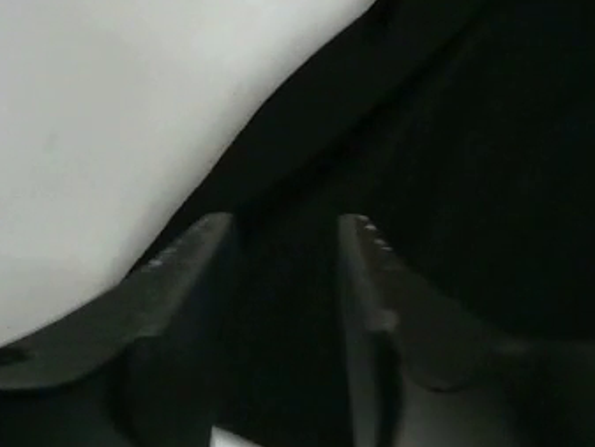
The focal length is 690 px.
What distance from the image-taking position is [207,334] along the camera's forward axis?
112 mm

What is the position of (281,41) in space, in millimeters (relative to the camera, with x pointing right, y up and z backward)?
(-6, 70, -260)

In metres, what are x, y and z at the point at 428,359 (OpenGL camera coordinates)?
(0.014, -0.014, -0.073)

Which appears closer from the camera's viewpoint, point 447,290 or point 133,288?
point 133,288

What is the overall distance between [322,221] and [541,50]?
119 mm

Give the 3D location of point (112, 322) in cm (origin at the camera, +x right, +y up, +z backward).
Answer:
(-2.3, -1.2, -8.9)

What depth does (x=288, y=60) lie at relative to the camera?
0.259 m

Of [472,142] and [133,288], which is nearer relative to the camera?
[133,288]

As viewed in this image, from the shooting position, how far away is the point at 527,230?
0.273 meters

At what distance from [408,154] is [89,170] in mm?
119

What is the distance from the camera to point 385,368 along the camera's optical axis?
0.225 feet

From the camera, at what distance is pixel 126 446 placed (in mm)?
68

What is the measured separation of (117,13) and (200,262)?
0.546 ft

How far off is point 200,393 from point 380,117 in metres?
0.178

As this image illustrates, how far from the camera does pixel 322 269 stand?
0.255 metres

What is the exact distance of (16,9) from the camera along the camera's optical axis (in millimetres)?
240

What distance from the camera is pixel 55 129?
0.789 feet

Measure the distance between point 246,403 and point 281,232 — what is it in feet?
0.200

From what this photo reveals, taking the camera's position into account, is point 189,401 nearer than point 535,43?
Yes

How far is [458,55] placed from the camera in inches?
10.70

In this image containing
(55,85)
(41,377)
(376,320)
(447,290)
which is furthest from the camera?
(447,290)

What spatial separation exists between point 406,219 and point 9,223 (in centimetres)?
14.2

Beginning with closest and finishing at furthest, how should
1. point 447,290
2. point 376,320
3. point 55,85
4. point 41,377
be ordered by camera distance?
point 41,377
point 376,320
point 55,85
point 447,290
